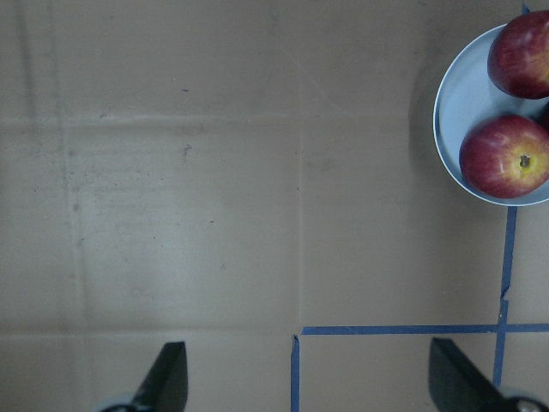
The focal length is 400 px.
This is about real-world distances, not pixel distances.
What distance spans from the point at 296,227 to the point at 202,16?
0.238 meters

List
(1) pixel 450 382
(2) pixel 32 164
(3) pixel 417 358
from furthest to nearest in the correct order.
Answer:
(3) pixel 417 358
(2) pixel 32 164
(1) pixel 450 382

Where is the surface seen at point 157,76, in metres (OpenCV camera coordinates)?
(-0.123, -0.135, 0.412)

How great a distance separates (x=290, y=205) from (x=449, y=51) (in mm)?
228

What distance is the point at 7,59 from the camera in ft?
1.344

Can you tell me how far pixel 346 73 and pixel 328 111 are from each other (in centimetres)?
4.2

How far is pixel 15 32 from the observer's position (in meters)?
0.406

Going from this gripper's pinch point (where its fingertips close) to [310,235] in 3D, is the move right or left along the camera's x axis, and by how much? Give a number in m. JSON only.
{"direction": "right", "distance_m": 0.027}

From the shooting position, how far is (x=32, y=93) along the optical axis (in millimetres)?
415

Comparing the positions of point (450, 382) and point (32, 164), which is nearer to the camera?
point (450, 382)

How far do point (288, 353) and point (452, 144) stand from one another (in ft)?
0.956

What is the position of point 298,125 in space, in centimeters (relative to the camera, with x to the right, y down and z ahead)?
(2.4, -8.6, 42.0)

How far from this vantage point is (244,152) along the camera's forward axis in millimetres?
424

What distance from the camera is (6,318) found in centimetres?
45.0

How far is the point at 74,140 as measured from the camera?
42.2cm

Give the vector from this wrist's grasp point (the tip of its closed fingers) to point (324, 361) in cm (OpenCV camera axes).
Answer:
(4.4, 12.0, 29.9)

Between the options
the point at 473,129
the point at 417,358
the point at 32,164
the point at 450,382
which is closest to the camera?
the point at 450,382

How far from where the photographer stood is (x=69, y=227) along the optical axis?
43.5 centimetres

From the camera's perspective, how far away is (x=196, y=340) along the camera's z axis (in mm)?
455

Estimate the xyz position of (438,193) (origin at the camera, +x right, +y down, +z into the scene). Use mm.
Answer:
(176, -15, 430)

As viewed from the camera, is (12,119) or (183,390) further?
(12,119)

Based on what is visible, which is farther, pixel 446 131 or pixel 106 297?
pixel 106 297

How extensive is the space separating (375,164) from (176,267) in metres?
0.245

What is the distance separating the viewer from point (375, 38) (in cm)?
40.6

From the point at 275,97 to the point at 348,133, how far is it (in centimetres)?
8.5

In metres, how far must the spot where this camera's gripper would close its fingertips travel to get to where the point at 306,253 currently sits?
0.281

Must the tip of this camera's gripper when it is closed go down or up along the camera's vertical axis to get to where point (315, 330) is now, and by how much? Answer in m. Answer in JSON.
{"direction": "down", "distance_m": 0.083}
